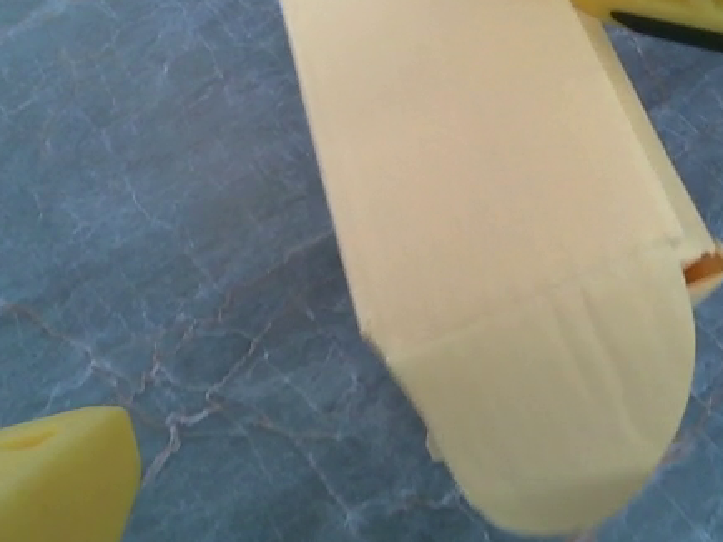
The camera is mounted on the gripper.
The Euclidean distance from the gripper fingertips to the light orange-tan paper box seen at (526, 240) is 0.035 meters.
